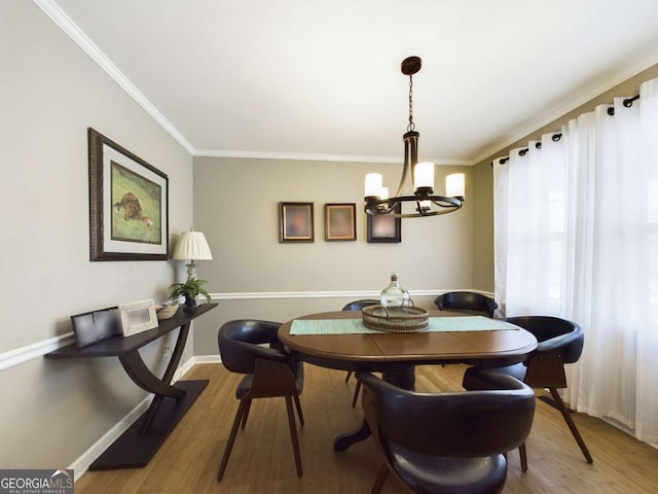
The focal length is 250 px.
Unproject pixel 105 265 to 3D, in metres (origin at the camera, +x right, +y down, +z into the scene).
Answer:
(-1.42, 0.11, 1.60)

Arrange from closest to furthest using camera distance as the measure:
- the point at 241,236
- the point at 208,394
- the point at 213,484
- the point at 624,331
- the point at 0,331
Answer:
the point at 0,331 < the point at 213,484 < the point at 624,331 < the point at 208,394 < the point at 241,236

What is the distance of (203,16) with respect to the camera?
130cm

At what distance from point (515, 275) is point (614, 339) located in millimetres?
879

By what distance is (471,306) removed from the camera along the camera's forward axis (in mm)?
2871

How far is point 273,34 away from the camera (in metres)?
1.41

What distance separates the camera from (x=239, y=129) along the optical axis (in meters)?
2.46

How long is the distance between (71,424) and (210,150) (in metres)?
2.58

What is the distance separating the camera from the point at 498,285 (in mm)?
2771

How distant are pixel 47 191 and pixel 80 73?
73 centimetres

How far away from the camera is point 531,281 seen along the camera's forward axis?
2.37 m

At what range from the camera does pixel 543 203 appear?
2.22 meters

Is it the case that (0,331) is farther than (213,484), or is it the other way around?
(213,484)

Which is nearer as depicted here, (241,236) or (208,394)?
(208,394)

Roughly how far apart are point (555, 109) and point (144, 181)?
11.3 feet

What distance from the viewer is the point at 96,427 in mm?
1524

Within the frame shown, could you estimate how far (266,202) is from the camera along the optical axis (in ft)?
9.85

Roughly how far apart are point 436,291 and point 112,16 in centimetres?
360

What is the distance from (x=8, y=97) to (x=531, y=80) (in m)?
2.94

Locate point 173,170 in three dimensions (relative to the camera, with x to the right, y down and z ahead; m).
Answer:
(-1.53, -0.75, 2.48)

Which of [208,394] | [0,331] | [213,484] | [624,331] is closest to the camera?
[0,331]

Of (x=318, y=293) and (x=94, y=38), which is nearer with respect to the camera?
(x=94, y=38)

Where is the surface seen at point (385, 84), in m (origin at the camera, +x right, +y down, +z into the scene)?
(0.40, -1.17, 1.82)
